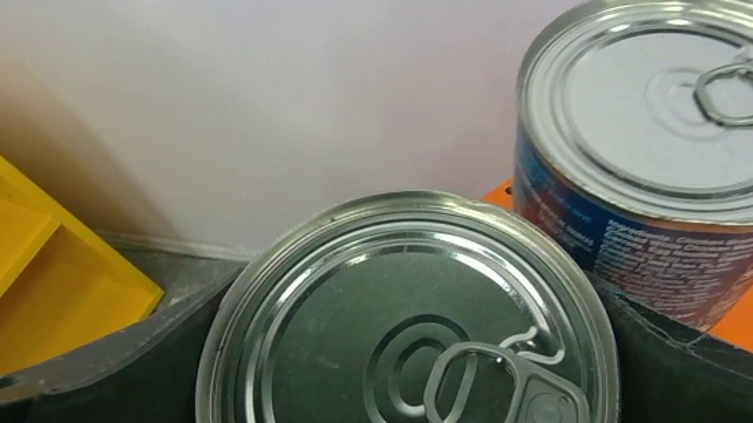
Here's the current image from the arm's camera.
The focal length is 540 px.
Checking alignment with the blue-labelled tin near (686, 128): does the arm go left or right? Going by the photo, right.
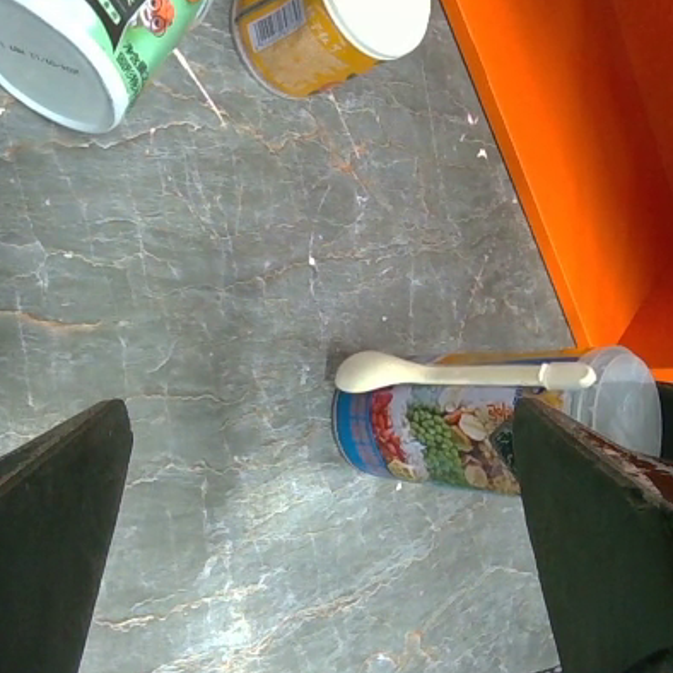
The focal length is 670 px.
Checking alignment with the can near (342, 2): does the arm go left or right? Going by the photo, right.
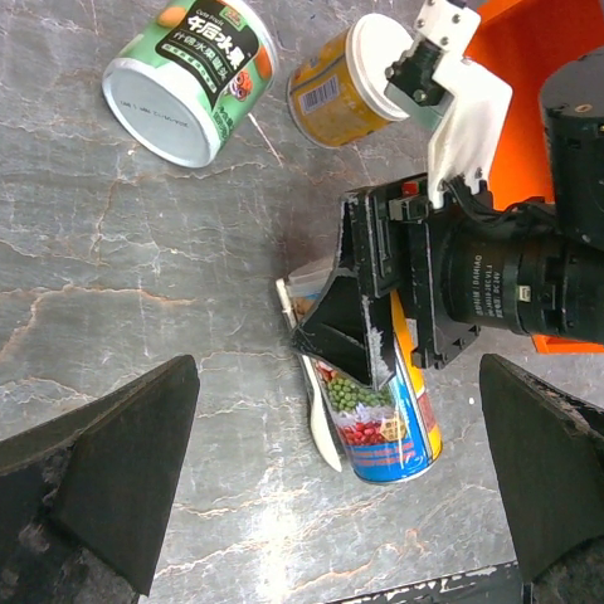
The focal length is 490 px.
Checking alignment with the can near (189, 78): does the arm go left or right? Going by the photo, left.
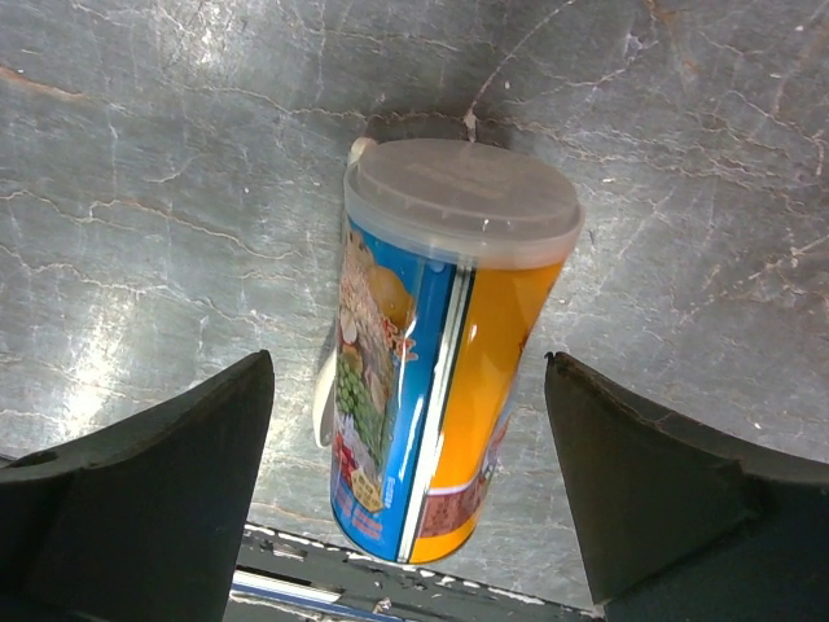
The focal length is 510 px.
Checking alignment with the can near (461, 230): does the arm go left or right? Going by the photo, right.
